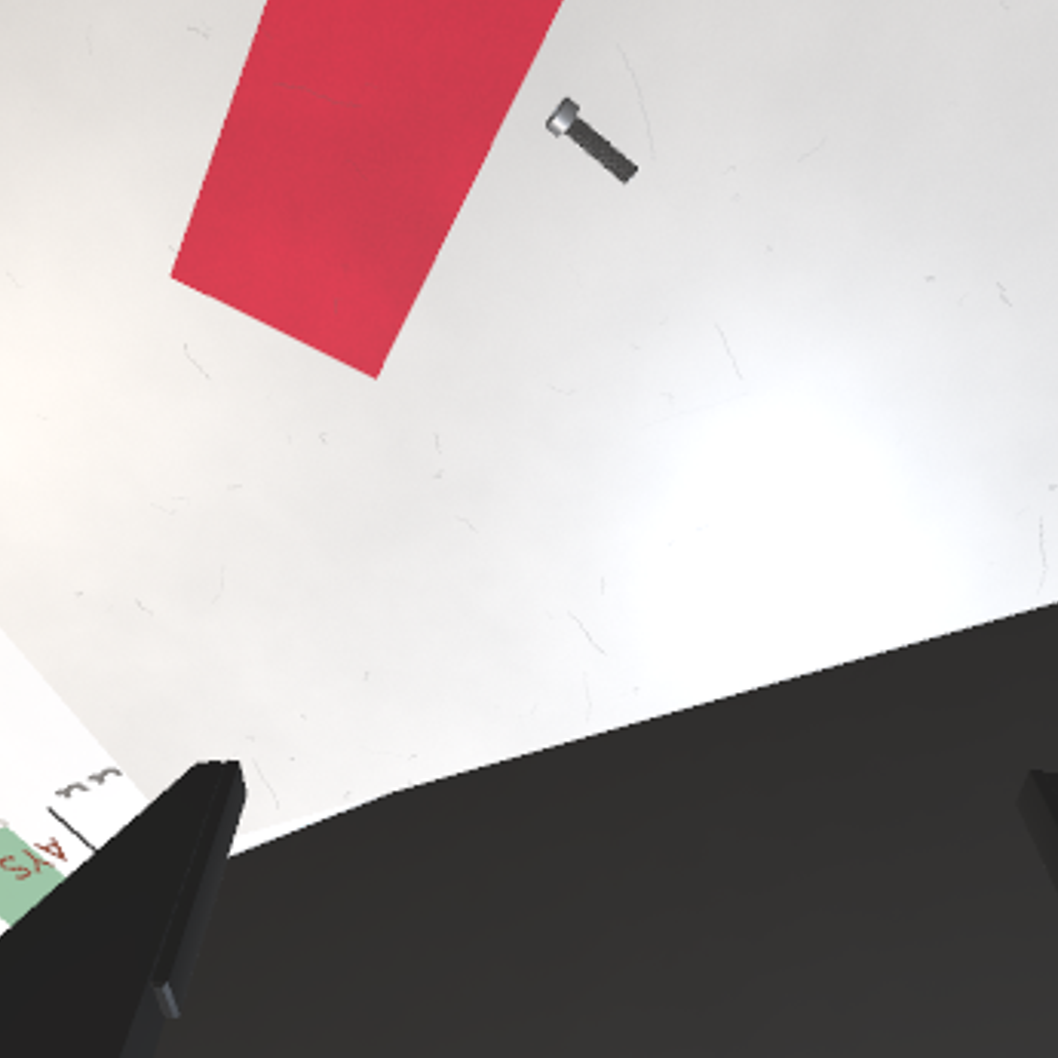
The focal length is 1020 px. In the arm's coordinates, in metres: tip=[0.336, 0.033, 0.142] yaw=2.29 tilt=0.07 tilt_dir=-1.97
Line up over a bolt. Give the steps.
Bolt: pixel (590, 139)
Spot straight below the gripper: (605, 309)
Error right in the picture ≈ -0.005 m
Error up in the picture ≈ 0.040 m
Picture right, in the arm's axes = (cos(yaw), sin(yaw)) = (cos(2.29), sin(2.29)) = (-0.659, 0.752)
Picture up, in the arm's axes = (-sin(yaw), cos(yaw)) = (-0.752, -0.659)
Move = error right * picture right + error up * picture up = -0.005 * (-0.659, 0.752) + 0.040 * (-0.752, -0.659) = (-0.027, -0.030) m
New position = tip + move = (0.336, 0.033) + (-0.027, -0.030) = (0.309, 0.003) m
Distance to move = sqrt((-0.027)^2 + (-0.030)^2) = 0.040 m
Already lined up (within 0.02 m)? 0.040 >= 0.02, so no
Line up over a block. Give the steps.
Block: pixel (366, 105)
Spot straight below the gripper: (605, 309)
Error right in the picture ≈ -0.043 m
Error up in the picture ≈ 0.054 m
Picture right, in the arm's axes = (cos(yaw), sin(yaw)) = (cos(2.29), sin(2.29)) = (-0.659, 0.752)
Picture up, in the arm's axes = (-sin(yaw), cos(yaw)) = (-0.752, -0.659)
Move = error right * picture right + error up * picture up = -0.043 * (-0.659, 0.752) + 0.054 * (-0.752, -0.659) = (-0.012, -0.068) m
New position = tip + move = (0.336, 0.033) + (-0.012, -0.068) = (0.324, -0.035) m
Distance to move = sqrt((-0.012)^2 + (-0.068)^2) = 0.069 m
Already lined up (within 0.02 m)? 0.069 >= 0.02, so no
